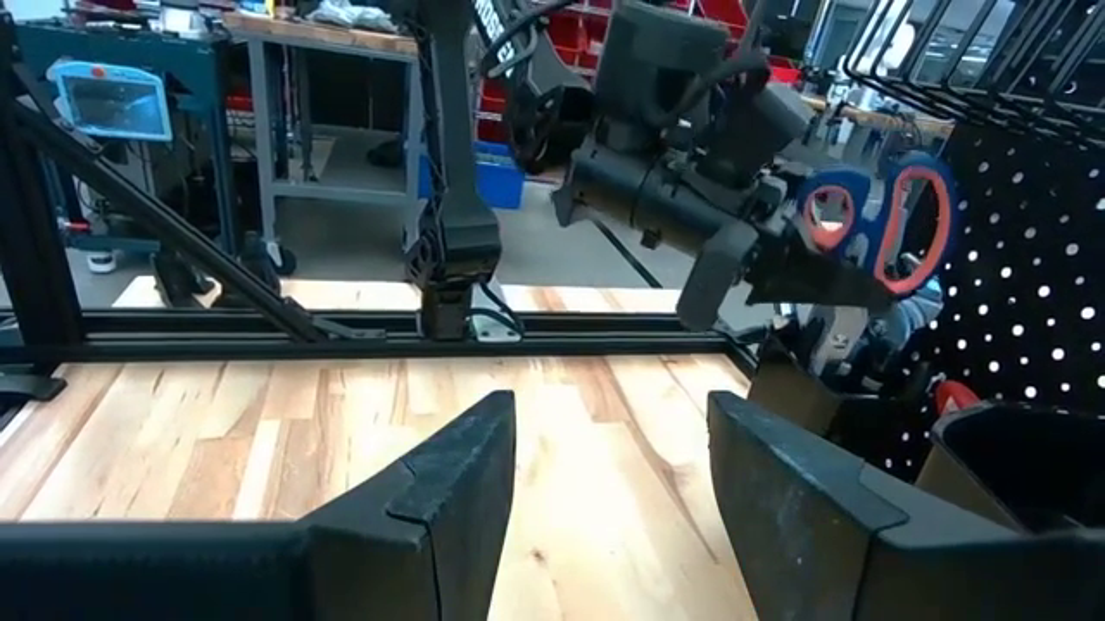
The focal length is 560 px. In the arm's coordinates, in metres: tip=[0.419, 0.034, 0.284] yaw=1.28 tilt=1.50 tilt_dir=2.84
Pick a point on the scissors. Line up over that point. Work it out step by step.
Scissors: at (872, 218)
Where the gripper would land: below the picture
Offset right in the picture ≈ 0.173 m
Offset up in the picture ≈ 0.221 m
Picture right, in the arm's axes = (cos(yaw), sin(yaw)) = (cos(1.28), sin(1.28)) = (0.287, 0.958)
Picture up, in the arm's axes = (-sin(yaw), cos(yaw)) = (-0.958, 0.287)
Move = offset right × picture right + offset up × picture up = 0.173 × (0.287, 0.958) + 0.221 × (-0.958, 0.287) = (-0.162, 0.229) m
Goal = tip + move = (0.419, 0.034) + (-0.162, 0.229) = (0.257, 0.263) m
Length of the move = √((-0.162)² + 0.229²) = 0.281 m
Lined up to begin with (within 0.02 m)? 0.281 ≥ 0.02, so no
